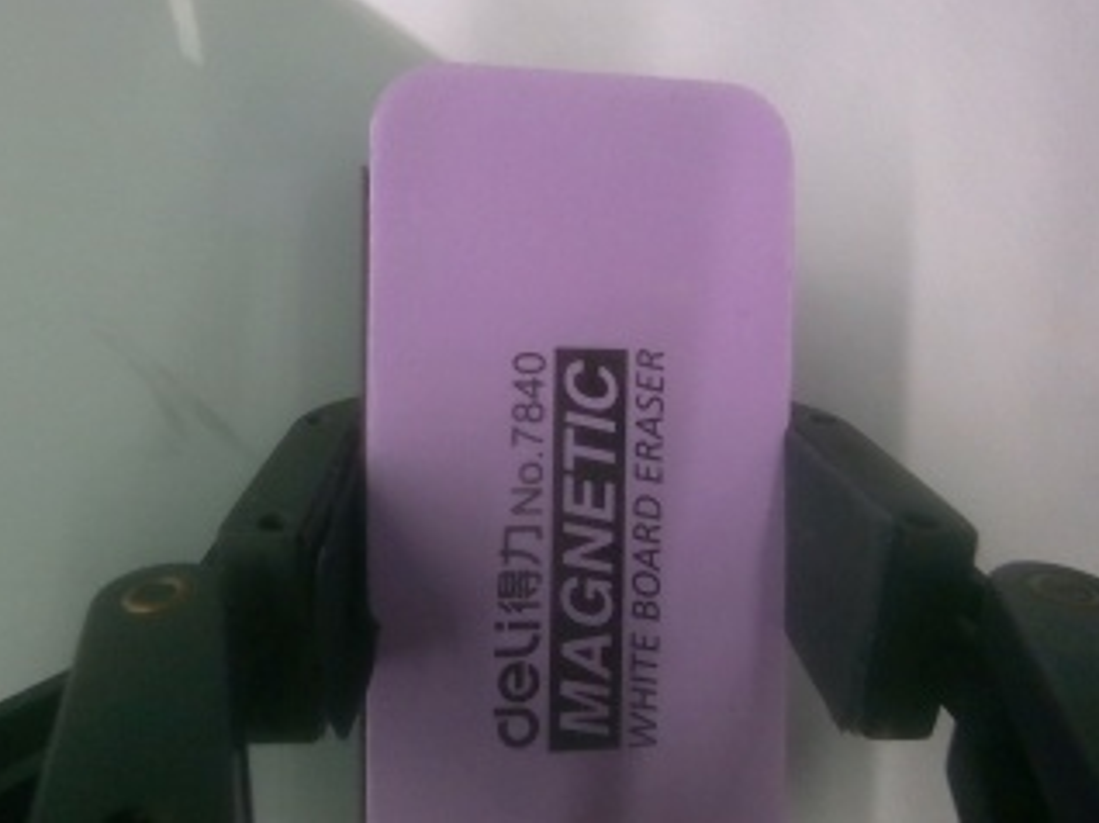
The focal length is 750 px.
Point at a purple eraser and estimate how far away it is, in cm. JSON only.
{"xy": [578, 195], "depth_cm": 7.9}
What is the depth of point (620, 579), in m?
0.078
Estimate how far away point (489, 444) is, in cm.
7.7
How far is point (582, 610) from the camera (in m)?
0.077
